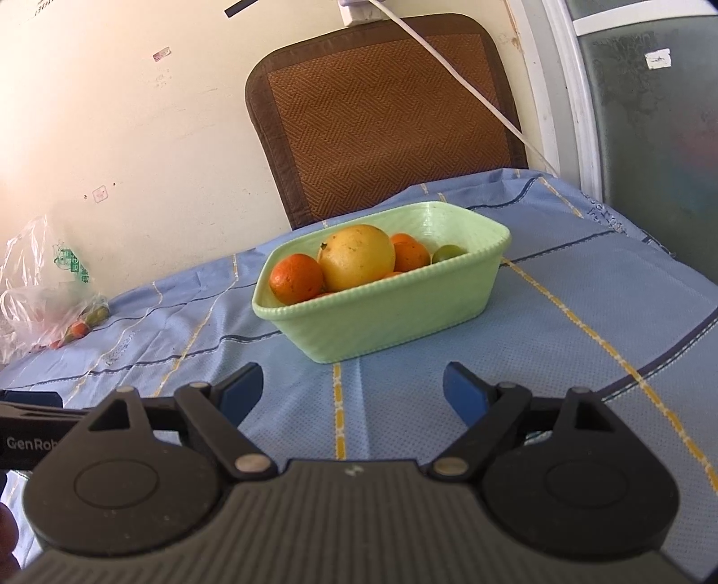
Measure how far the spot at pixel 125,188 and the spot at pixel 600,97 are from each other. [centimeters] 74.2 cm.
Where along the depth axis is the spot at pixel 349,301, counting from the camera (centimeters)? 18.0 cm.
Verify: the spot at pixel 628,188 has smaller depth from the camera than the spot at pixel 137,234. Yes.
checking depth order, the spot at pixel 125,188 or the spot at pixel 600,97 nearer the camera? The spot at pixel 600,97.
